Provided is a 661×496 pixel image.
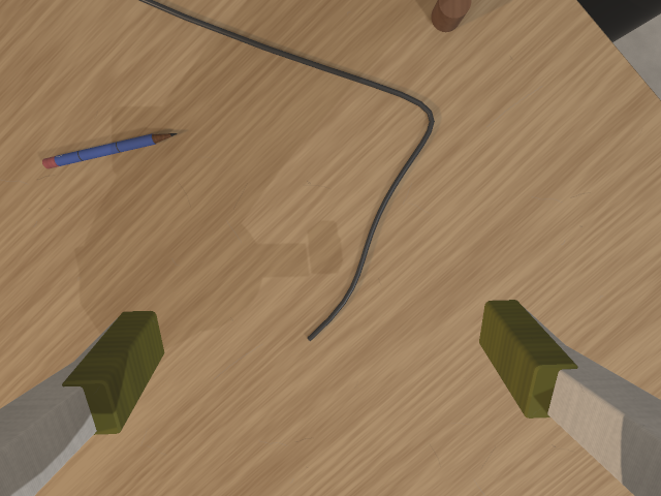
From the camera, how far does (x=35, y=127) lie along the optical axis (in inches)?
11.78

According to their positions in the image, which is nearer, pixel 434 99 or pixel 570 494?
pixel 434 99

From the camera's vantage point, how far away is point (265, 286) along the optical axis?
30.9 cm

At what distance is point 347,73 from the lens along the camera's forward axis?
28.9 centimetres

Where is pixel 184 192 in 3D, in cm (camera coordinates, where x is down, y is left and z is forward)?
(-4.2, 11.2, 30.3)

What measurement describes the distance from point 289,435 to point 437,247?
0.192 m

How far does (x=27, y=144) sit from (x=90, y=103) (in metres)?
0.058

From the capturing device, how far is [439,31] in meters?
0.289

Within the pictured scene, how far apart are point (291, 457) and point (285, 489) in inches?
1.12

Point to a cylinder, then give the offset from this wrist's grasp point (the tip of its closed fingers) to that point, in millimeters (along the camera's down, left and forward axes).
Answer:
[449, 13], offset (-183, -83, 145)

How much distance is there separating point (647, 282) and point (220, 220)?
0.332 meters

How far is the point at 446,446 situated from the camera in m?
0.320

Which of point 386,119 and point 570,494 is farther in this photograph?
point 570,494

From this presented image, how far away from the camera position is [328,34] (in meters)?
0.290

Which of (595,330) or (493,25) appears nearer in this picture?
(493,25)

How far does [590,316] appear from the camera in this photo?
0.309 metres

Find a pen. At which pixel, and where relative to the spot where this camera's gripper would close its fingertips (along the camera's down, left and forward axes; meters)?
[104,150], offset (-0.097, 0.164, 0.170)

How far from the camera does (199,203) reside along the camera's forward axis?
11.94 inches

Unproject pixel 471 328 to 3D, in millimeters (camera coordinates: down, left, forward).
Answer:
(63, -111, 311)
